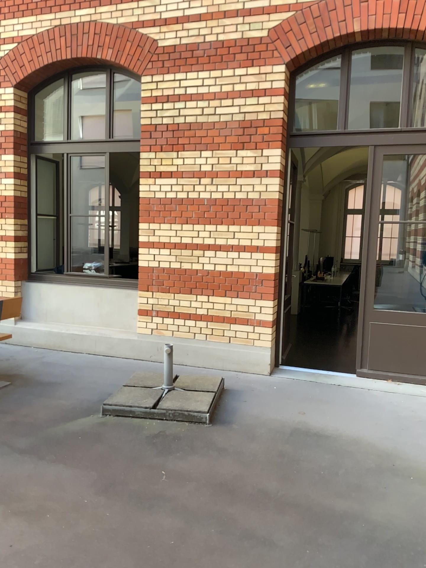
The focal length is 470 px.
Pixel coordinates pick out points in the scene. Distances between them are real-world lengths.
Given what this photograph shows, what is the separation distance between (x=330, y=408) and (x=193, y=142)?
9.83 feet

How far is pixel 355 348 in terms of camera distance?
16.2 ft

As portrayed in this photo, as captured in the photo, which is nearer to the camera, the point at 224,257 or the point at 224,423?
the point at 224,423

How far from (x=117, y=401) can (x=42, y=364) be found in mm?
1424

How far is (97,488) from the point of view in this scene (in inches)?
104

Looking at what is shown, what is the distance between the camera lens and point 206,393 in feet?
13.3

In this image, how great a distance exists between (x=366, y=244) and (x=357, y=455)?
2.36 meters

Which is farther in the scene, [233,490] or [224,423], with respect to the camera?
[224,423]

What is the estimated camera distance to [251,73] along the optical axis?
4.72 m

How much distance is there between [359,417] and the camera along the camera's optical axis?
380 centimetres

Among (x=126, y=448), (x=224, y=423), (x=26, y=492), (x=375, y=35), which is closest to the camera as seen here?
(x=26, y=492)

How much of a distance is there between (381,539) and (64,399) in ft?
8.82

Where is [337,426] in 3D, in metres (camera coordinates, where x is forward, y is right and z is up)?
(3.62, 0.95, -1.10)

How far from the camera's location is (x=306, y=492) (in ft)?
8.77

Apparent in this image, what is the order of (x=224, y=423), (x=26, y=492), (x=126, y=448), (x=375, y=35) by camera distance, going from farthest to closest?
(x=375, y=35)
(x=224, y=423)
(x=126, y=448)
(x=26, y=492)

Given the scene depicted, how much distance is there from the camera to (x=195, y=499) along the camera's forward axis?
2570 mm

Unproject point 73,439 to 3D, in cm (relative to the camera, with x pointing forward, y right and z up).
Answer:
(324, -97, -108)

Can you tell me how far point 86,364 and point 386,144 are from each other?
3.77 meters

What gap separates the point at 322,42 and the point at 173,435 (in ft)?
12.6

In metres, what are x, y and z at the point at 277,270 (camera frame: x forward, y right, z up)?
(4.85, 0.65, 0.12)

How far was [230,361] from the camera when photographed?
194 inches

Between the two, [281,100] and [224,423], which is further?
[281,100]

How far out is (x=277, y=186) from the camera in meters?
4.76
